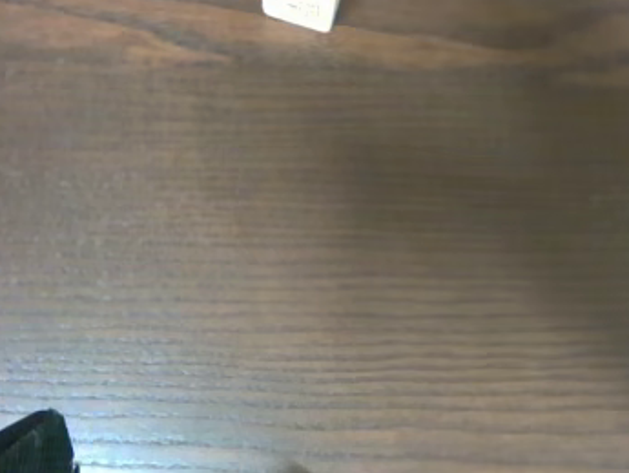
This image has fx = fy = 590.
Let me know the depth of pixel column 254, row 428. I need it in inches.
Roughly 8.8 in.
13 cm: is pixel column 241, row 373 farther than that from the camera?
Yes.
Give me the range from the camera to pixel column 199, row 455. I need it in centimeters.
Roughly 22.2 cm.
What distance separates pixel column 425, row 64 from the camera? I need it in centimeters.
Roughly 25.0 cm.
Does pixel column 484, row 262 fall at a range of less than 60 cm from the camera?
Yes.
